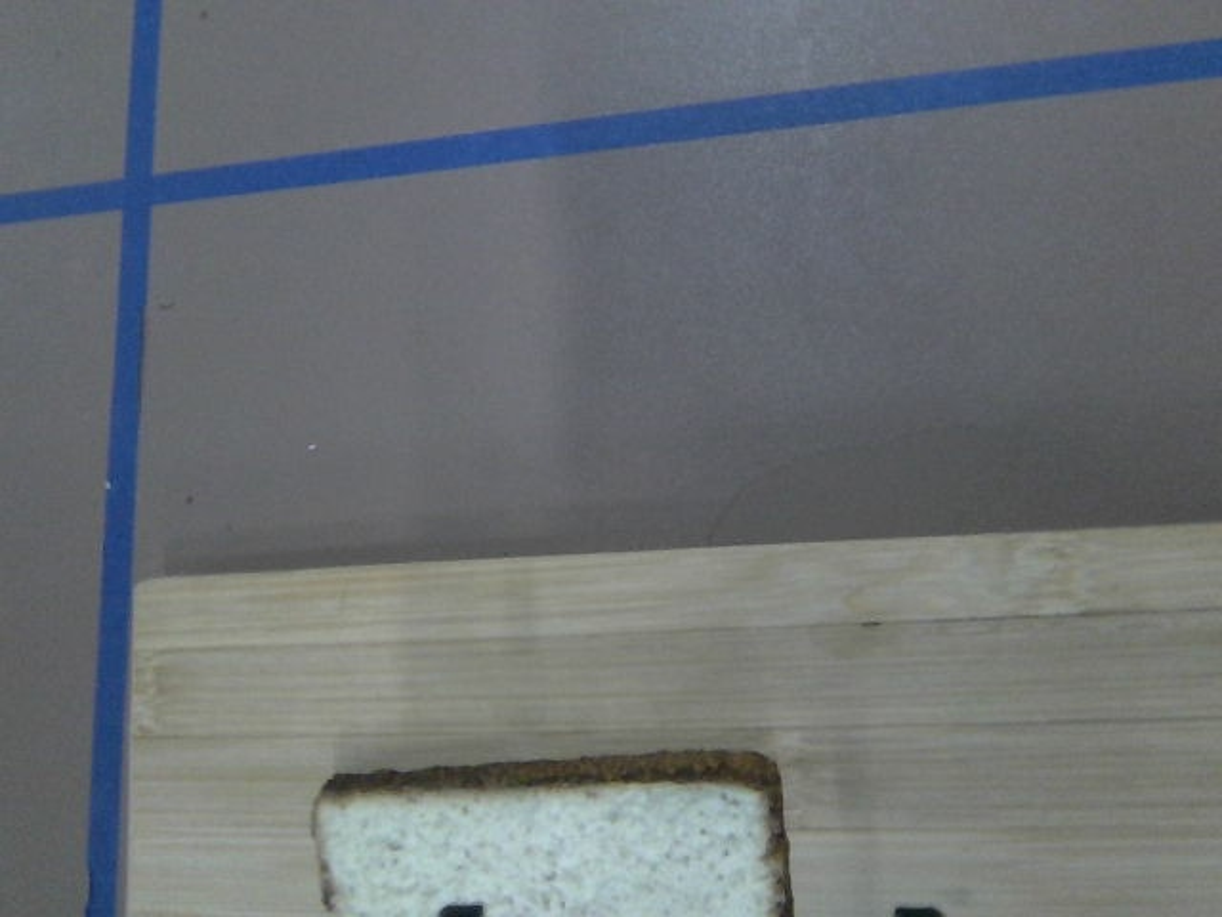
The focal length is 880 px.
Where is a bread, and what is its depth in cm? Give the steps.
Position in the image: (669, 831)
Edges: (316, 833), (783, 833)
Size in pixels = 783 - 316 = 467 px
Physical size ≈ 11.0 cm
Distance from the camera = focal length × physical size / size in pixels = 880 × 11.0 / 467 = 20.7 cm
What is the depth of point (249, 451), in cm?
26.0
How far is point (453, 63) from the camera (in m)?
0.27
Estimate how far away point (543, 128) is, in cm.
25.6
